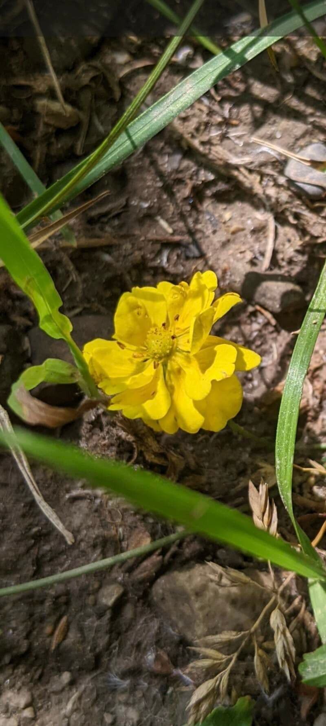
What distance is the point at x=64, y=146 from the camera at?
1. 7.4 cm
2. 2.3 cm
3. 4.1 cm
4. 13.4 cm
4
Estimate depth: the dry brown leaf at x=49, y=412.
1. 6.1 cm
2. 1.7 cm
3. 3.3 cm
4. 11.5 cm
4
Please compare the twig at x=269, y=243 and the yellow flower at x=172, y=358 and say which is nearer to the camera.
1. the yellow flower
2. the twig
1
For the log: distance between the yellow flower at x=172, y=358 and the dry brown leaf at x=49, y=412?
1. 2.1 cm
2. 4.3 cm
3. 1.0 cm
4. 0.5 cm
1
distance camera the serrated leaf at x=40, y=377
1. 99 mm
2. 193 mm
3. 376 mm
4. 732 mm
1
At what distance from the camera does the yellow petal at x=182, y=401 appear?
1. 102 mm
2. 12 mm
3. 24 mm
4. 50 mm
1
